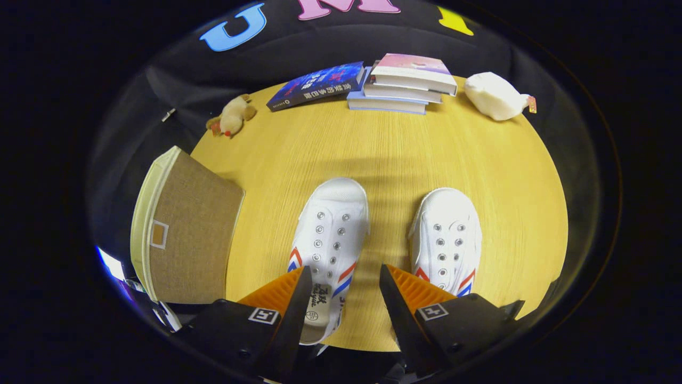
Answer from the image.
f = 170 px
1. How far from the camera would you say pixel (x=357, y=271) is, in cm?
20.7 cm.
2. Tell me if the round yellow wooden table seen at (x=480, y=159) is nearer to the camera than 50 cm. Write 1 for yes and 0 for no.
1
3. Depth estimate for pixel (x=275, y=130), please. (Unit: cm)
36.8 cm.
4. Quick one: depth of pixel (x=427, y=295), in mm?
85 mm.
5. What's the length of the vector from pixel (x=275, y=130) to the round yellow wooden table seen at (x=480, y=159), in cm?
43.7 cm.
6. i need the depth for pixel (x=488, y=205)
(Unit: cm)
19.5 cm.
